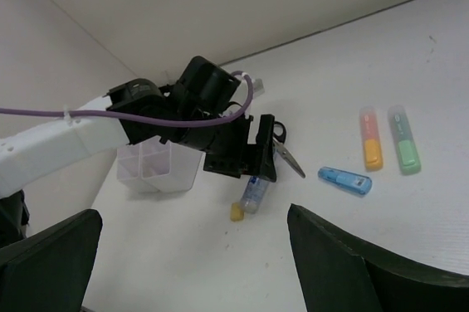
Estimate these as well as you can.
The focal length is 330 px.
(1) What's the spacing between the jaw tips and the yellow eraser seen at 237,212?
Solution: I'd put it at 45.0 cm.
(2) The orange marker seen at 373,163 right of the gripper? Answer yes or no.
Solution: yes
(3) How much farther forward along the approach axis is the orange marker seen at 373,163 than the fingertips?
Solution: Something like 23.1 cm.
